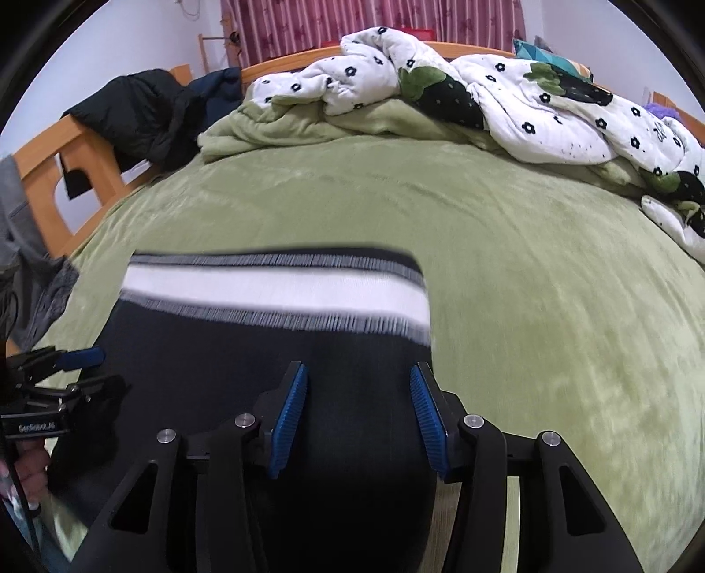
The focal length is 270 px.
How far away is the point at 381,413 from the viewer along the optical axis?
108mm

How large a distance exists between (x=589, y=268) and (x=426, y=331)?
0.240 m

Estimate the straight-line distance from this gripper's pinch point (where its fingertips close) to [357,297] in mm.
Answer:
39

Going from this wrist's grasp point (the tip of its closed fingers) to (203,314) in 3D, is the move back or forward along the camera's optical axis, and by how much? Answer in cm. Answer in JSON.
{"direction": "forward", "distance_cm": 3.2}

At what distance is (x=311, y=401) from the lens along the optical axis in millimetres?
114

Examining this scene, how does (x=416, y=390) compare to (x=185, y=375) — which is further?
(x=185, y=375)

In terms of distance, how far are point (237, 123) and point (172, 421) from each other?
0.710 meters

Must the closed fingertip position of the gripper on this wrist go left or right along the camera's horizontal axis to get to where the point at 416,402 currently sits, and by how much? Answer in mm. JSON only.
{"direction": "right", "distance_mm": 22}

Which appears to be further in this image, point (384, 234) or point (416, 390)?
point (384, 234)

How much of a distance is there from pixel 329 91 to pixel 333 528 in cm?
65.2

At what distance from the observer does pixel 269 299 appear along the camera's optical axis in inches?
6.01

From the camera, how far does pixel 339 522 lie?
80 mm

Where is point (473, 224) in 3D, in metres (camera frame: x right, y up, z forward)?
(0.129, 0.084, 0.274)

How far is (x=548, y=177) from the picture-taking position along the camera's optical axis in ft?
1.186

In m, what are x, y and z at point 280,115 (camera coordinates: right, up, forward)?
(-0.179, 0.429, 0.508)

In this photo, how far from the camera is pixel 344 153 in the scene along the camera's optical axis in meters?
0.459

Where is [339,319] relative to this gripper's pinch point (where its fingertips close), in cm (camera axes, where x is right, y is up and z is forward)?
(-1.0, 2.7, 0.6)

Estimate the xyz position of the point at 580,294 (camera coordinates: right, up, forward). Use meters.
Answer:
(0.214, 0.005, 0.196)

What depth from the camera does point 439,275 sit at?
9.00 inches

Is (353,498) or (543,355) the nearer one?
(353,498)

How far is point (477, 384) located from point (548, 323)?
0.291ft

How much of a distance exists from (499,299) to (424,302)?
0.103 m

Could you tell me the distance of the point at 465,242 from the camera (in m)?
0.255

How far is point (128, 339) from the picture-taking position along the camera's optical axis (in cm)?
16.1

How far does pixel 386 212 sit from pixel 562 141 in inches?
15.29

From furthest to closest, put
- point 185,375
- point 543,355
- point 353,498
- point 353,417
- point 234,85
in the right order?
1. point 234,85
2. point 543,355
3. point 185,375
4. point 353,417
5. point 353,498

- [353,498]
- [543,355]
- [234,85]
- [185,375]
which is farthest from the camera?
[234,85]
